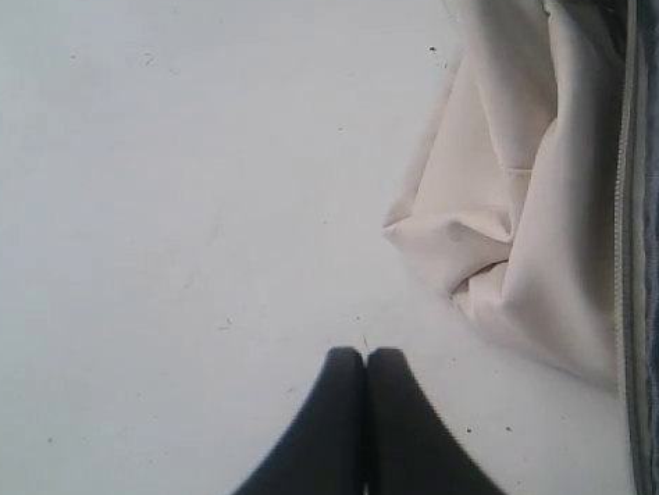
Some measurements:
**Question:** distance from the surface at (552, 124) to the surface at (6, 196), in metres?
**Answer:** They're about 0.304 metres apart.

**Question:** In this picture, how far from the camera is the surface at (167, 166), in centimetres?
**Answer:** Around 38.0 centimetres.

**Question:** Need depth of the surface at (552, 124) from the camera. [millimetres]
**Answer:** Maybe 205 millimetres.

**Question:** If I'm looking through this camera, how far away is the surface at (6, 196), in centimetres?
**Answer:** 38.4 centimetres, roughly.

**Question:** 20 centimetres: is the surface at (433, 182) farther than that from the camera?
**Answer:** yes

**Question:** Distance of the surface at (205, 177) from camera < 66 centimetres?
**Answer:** yes

